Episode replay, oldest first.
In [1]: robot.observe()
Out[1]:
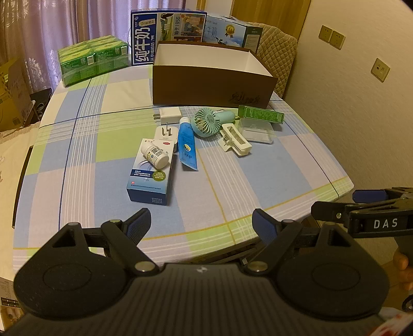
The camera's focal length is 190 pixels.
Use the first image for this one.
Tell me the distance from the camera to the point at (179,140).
Looks like 0.389 metres.
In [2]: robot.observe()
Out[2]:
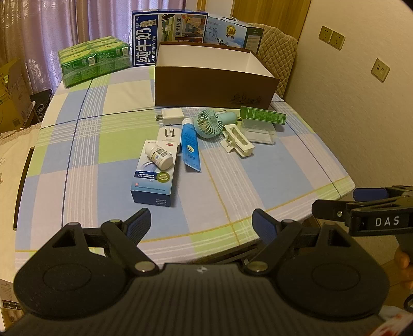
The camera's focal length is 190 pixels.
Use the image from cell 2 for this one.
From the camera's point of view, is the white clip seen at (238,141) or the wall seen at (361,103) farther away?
The wall is farther.
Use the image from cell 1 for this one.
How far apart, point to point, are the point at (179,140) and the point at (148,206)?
Just about 0.150 metres.
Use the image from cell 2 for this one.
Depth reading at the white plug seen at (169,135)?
Somewhere near 0.393 metres.
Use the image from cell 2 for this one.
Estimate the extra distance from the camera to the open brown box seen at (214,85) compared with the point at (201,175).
It's 0.101 metres farther away.
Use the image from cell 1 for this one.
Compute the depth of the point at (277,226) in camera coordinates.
0.096 metres or so.
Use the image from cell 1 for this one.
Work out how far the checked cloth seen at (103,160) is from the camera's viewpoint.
0.361 metres.
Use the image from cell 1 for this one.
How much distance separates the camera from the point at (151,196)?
The camera is 0.296 metres from the point at (151,196).
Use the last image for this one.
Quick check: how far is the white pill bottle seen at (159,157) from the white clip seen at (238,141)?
Looks like 0.188 metres.
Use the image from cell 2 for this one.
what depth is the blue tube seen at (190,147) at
The camera is 0.397 metres from the blue tube seen at (190,147).
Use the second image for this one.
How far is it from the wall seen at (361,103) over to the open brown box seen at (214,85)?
Around 0.796 metres.
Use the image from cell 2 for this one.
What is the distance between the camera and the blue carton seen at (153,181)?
Depth: 0.301 metres.
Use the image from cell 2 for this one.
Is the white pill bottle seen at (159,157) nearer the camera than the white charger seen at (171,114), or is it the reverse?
Looks like the white pill bottle.
